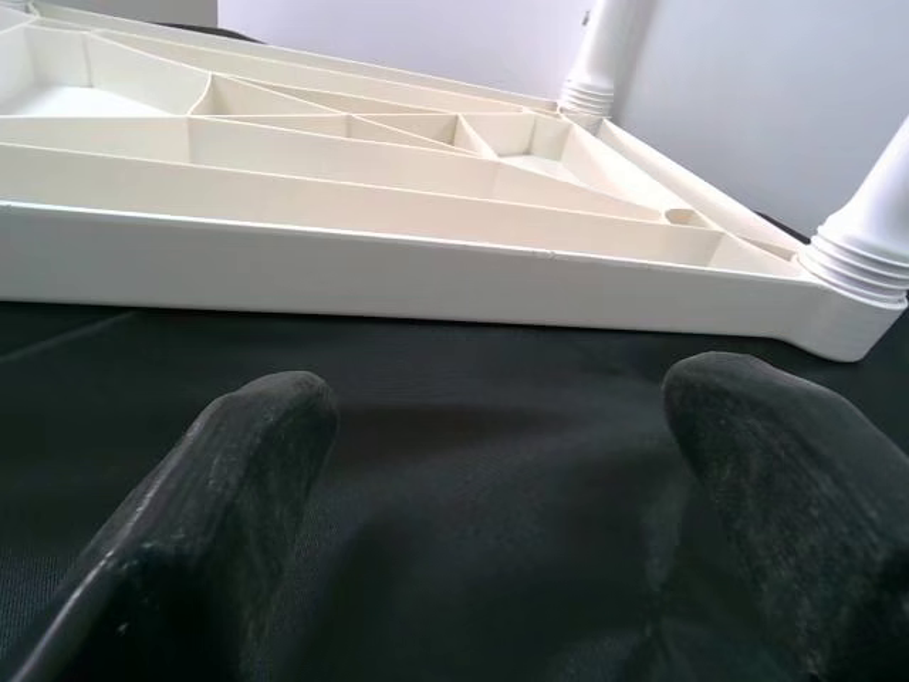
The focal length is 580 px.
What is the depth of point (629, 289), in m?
0.198
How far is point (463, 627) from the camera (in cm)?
11.5
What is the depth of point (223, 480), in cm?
6.2
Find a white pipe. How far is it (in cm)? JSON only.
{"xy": [588, 93], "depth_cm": 53.1}
